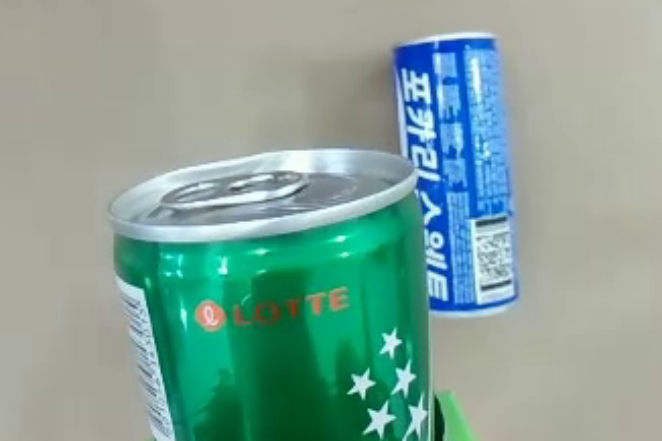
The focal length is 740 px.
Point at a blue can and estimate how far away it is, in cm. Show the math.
Position in the image: (447, 74)
Edges: (445, 34), (470, 314)
Span in the image = √((470 − 445)² + (314 − 34)²) = 281 px
Real span ≈ 13.0 cm
Depth = focal length × real span / span in the image = 740 × 13.0 / 281 = 34.2 cm
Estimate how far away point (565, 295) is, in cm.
38.6
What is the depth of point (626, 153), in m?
0.374
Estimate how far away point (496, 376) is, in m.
0.394
